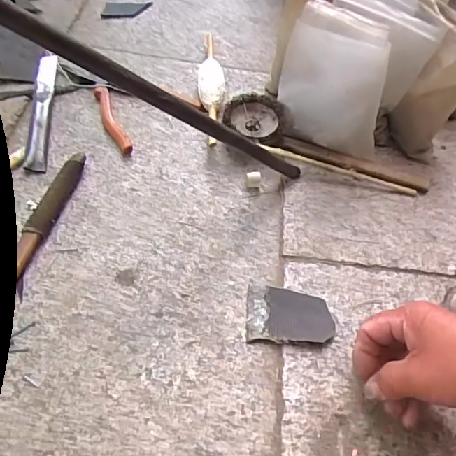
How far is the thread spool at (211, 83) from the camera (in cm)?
61.2
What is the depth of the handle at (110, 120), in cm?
55.2
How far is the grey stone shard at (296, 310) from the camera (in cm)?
41.3
